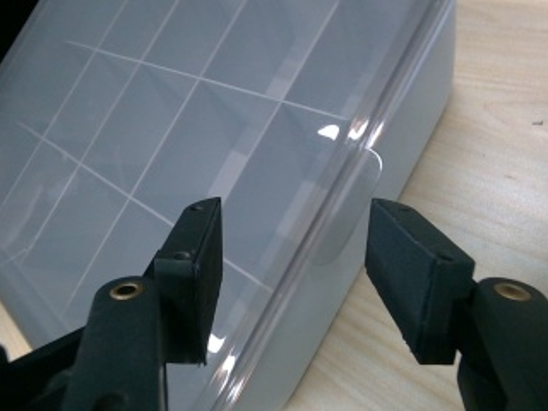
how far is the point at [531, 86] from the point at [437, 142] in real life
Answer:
2.0 inches
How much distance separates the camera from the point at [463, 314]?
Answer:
2.9 inches
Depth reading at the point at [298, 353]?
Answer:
6.4 inches
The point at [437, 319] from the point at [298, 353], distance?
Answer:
4.0 inches
